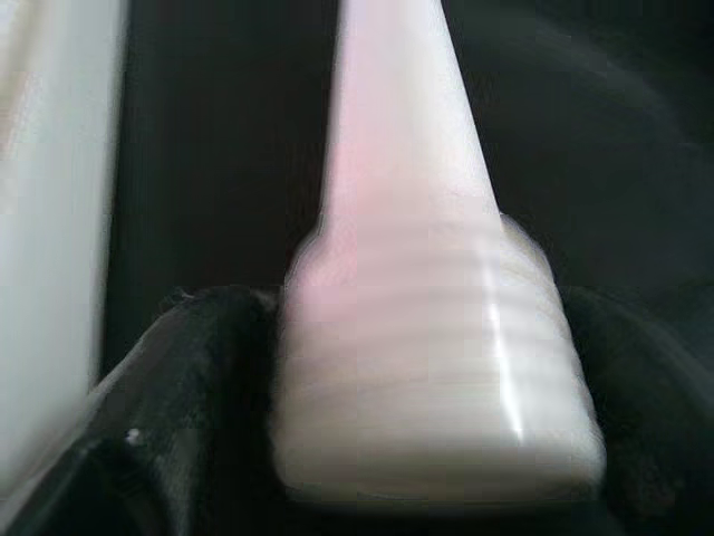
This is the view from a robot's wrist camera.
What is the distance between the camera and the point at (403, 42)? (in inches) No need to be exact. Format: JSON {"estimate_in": 4}
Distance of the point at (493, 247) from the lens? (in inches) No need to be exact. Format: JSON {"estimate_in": 3}
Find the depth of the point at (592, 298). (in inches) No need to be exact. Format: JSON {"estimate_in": 3}
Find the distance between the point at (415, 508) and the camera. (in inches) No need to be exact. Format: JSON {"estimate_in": 3}
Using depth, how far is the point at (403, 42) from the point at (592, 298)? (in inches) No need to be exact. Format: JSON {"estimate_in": 3}
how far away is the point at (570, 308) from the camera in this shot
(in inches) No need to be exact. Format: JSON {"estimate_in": 3}
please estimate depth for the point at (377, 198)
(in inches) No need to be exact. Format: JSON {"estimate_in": 3}
